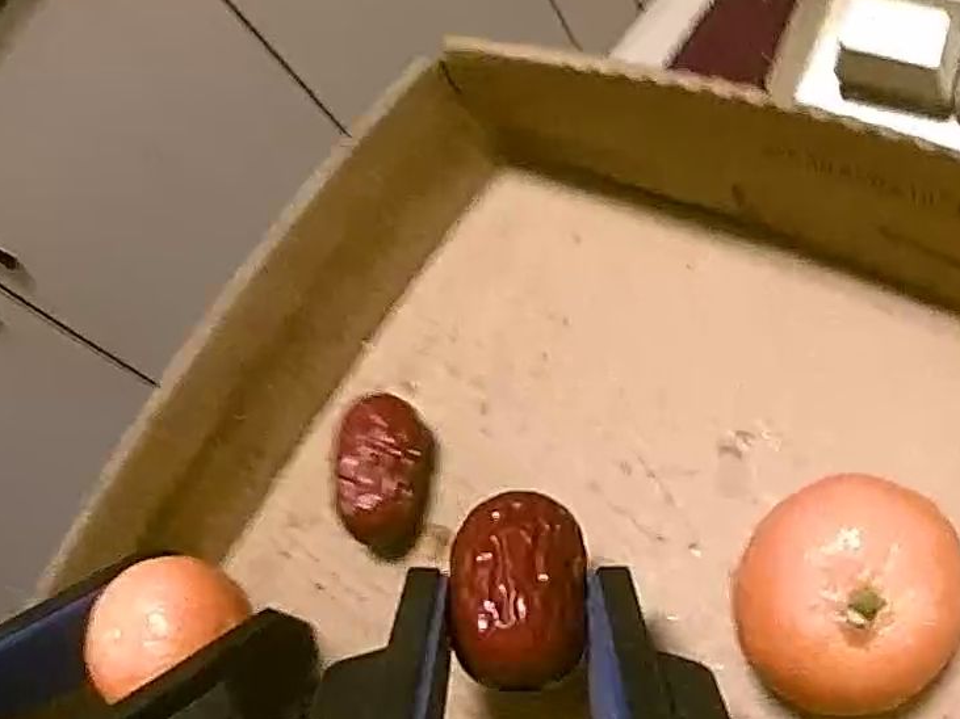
(1) How much is the width of the red date seen at (x=516, y=588) in centimetres? Round it.
Solution: 2
(2) How long would the red date seen at (x=516, y=588) be if I held it up to a ruler in centimetres? Round it.
Solution: 3
(3) How far into the scene is the red date seen at (x=516, y=588), counting from the camera in centimetres? Round it.
Solution: 11
(4) depth of the loose date seen at (x=381, y=467)
Measure in centimetres. Round it.
Solution: 16
